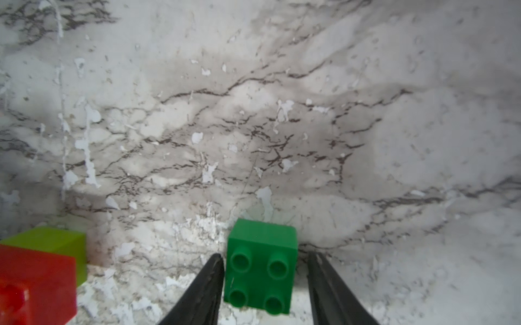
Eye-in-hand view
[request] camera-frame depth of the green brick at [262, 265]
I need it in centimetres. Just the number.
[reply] 8.2
